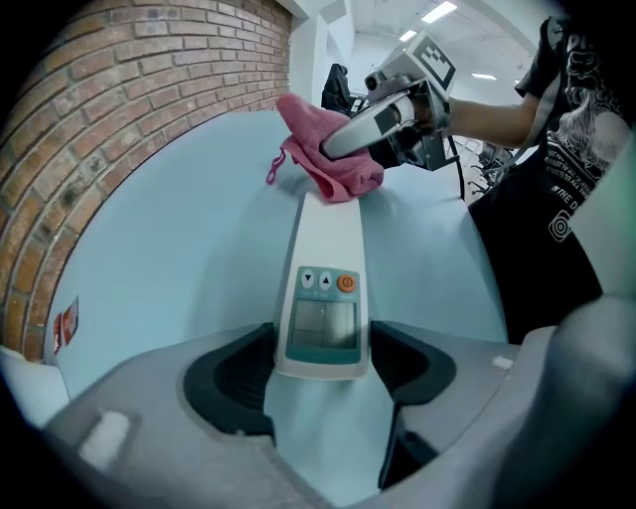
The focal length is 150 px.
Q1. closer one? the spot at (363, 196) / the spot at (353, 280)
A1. spot at (353, 280)

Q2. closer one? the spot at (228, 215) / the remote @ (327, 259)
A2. remote @ (327, 259)

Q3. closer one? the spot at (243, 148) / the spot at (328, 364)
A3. spot at (328, 364)

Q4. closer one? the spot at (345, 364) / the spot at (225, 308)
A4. spot at (345, 364)

